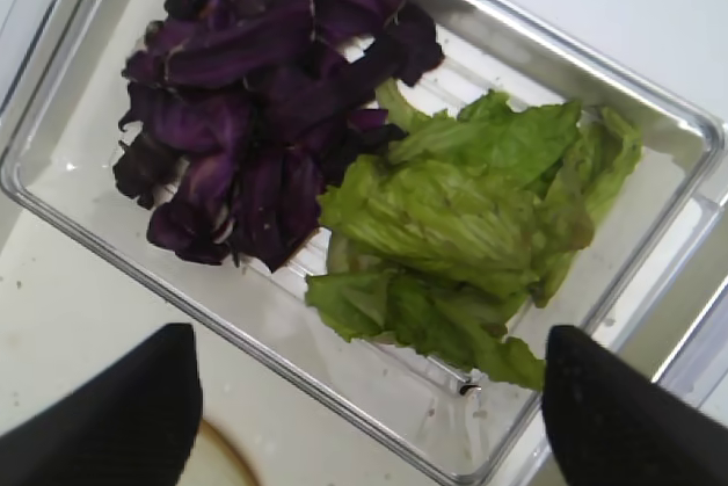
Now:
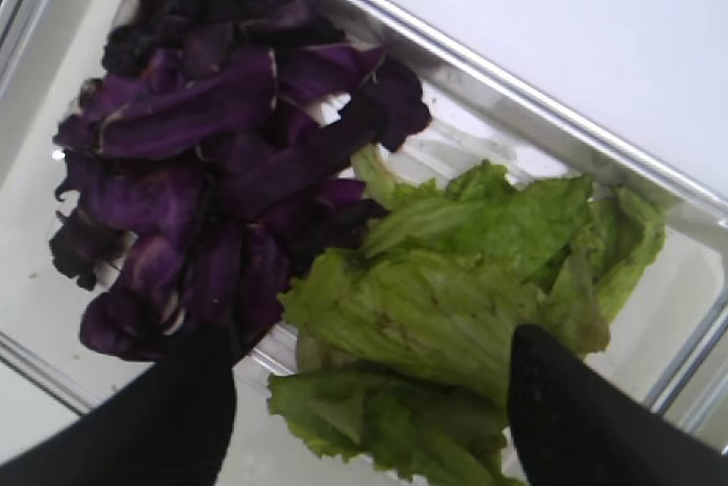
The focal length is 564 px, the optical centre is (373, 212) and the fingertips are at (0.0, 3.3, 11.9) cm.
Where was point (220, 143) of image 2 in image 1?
[263, 77]
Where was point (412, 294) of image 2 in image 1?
[428, 197]
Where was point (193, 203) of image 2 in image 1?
[244, 122]
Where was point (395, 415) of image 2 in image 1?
[414, 297]
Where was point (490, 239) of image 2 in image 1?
[494, 153]
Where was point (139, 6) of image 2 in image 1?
out of view
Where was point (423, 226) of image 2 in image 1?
[437, 142]
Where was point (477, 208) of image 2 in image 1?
[483, 126]
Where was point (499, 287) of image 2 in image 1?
[501, 192]
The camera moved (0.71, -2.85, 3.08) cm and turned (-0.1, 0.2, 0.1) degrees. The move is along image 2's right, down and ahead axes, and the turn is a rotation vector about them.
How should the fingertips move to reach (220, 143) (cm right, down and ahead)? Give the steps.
In image 1: (263, 77)
Lens distortion: small
Corrected for the turn = (263, 77) rotated by (0.1, -0.2, -0.1) degrees = (261, 76)
Shift in y = 76 - 143 = -67 px
Pixels from centre = 76 - 212 = -136 px
Depth = (focal length · move down - pixels from centre · move ahead) / shift = (564 · (-2.85) - (-136) · 3.08) / (-67) = (-1607.4 - (-418.88)) / (-67) = -1188.52 / (-67) = 17.7 cm
Right of the camera = (x - centre x) · depth / focal length = (220 - 373) · 17.7 / 564 = -4.8 cm
Down from the camera = (y - centre y) · depth / focal length = (143 - 212) · 17.7 / 564 = -2.2 cm
From the fingertips = (right, down, depth) - fingertips = (-4.8, -2.2, 17.7) - (0.0, 3.3, 11.9) = (-4.8, -5.5, 5.8) cm
Is that point where the fingertips would close? no
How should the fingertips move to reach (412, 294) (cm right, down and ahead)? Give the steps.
In image 1: (428, 197)
Lens distortion: small
Corrected for the turn = (428, 197) rotated by (0.1, -0.2, -0.1) degrees = (426, 196)
Shift in y = 196 - 294 = -98 px
Pixels from centre = 196 - 212 = -16 px
Depth = (focal length · move down - pixels from centre · move ahead) / shift = (564 · (-2.85) - (-16) · 3.08) / (-98) = (-1607.4 - (-49.28)) / (-98) = -1558.12 / (-98) = 15.9 cm
Right of the camera = (x - centre x) · depth / focal length = (412 - 373) · 15.9 / 564 = 1.1 cm
Down from the camera = (y - centre y) · depth / focal length = (294 - 212) · 15.9 / 564 = 2.3 cm
From the fingertips = (right, down, depth) - fingertips = (1.1, 2.3, 15.9) - (0.0, 3.3, 11.9) = (1.1, -1.0, 4.0) cm
Is that point where the fingertips would close? no
